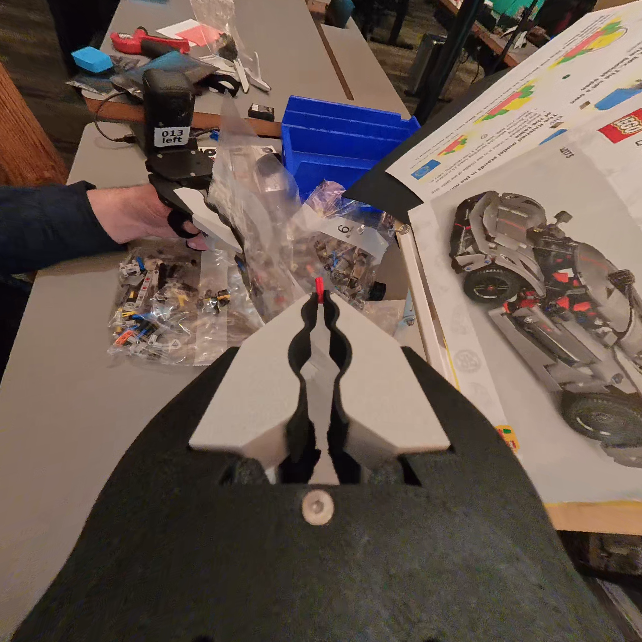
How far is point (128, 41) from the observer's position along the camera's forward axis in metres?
0.605

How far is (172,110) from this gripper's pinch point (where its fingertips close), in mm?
285

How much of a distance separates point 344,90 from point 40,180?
0.778m

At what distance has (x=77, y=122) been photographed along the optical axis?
5.083 ft

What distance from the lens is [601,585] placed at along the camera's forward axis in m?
0.262

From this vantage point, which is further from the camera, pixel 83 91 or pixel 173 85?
pixel 83 91

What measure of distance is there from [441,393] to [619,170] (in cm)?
25.3

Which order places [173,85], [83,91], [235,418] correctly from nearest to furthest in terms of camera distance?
[235,418], [173,85], [83,91]

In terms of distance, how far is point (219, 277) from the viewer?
1.392 ft

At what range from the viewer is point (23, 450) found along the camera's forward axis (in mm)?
283

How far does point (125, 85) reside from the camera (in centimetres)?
50.7

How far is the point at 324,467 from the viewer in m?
0.331

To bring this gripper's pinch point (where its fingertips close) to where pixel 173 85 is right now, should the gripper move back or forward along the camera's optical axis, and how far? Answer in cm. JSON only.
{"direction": "forward", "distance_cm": 10.8}

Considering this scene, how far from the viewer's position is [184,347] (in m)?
0.364

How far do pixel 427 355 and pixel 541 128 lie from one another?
10.16 inches

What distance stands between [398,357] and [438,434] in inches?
1.13

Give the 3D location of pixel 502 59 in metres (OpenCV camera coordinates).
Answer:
(1.068, -1.540, 1.585)

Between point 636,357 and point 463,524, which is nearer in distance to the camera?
point 463,524

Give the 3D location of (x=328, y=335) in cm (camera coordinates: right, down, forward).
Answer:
(1.1, 2.3, 41.8)

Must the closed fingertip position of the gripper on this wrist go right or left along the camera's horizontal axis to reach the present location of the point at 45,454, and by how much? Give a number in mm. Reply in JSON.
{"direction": "left", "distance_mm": 293}

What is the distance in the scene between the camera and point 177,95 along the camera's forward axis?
0.267 metres

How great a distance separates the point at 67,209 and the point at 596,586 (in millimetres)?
725

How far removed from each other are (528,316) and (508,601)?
21.6 centimetres

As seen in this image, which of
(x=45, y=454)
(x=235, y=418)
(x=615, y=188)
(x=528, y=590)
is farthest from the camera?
(x=45, y=454)

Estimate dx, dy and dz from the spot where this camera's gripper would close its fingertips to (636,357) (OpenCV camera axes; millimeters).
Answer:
(195, 38, 15)

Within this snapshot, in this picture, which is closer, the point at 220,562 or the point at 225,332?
the point at 220,562

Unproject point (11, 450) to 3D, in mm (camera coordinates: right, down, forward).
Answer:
(-324, 135, 282)
